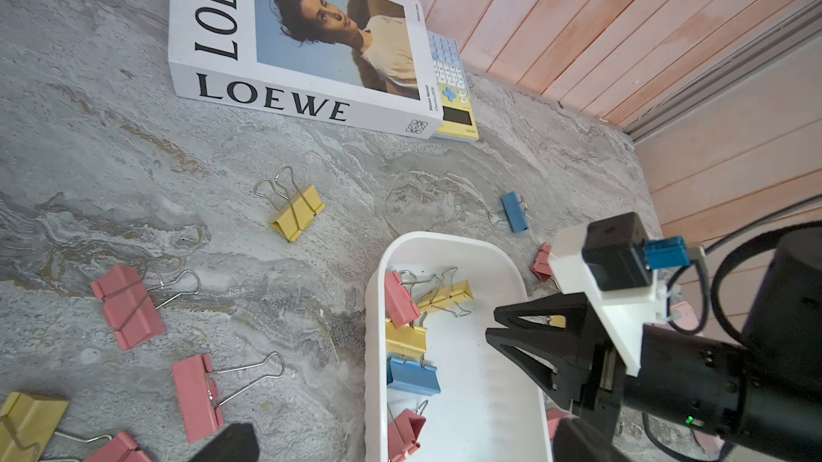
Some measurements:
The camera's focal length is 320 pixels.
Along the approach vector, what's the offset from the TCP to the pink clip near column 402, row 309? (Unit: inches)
Around 7.0in to go.
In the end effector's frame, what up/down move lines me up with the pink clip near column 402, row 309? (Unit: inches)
Shift 3.5in down.
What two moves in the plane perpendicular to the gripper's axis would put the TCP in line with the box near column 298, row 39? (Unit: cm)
Shift 10.5cm left and 12.1cm up.
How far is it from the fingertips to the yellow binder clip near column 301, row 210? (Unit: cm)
Approximately 23.6cm.
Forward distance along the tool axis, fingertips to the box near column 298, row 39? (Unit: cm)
Still 30.5cm.
